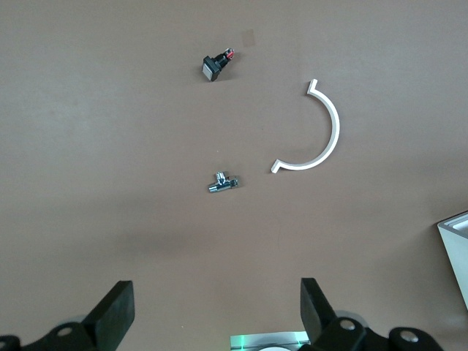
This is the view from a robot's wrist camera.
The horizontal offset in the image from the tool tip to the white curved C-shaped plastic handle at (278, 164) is 9.5 cm to the right.
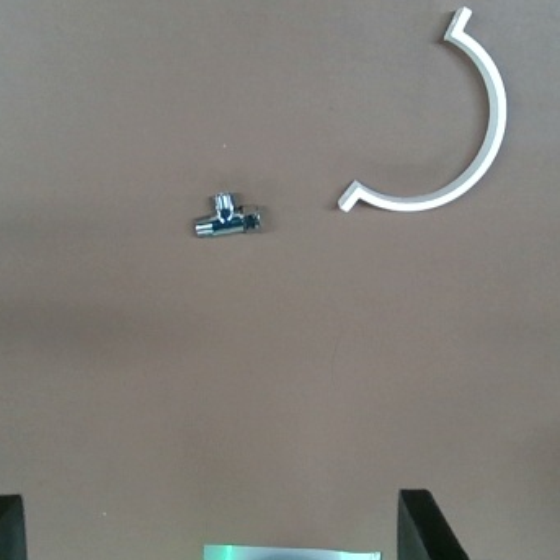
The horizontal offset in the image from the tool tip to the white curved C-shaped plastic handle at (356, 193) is 10.0 cm to the right.
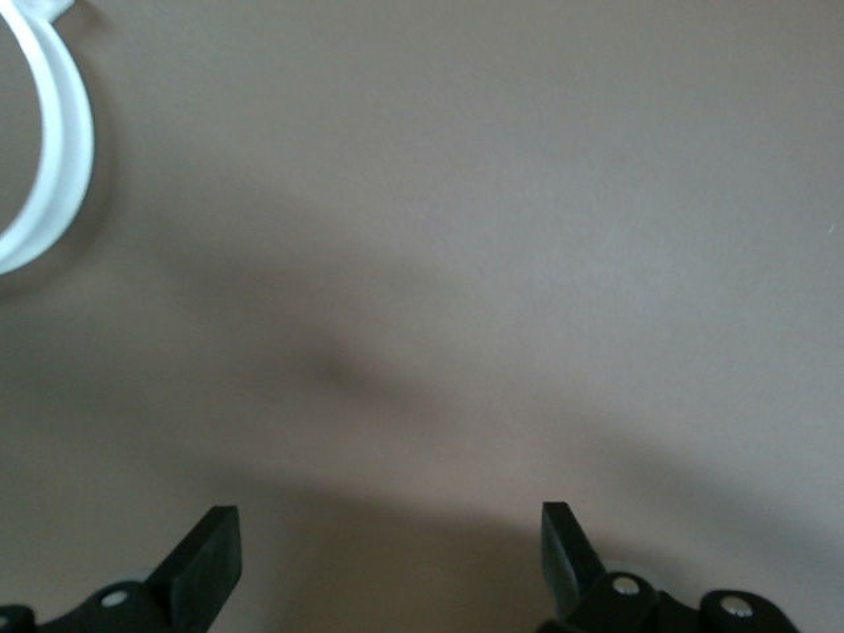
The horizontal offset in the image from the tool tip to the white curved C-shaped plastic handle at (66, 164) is 16.4 cm to the left.
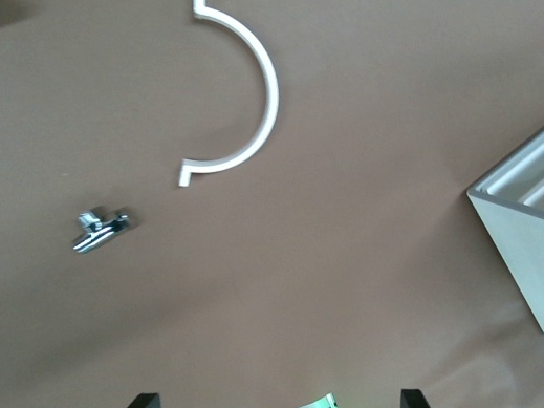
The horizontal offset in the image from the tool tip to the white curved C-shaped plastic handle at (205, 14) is 9.0 cm to the left.
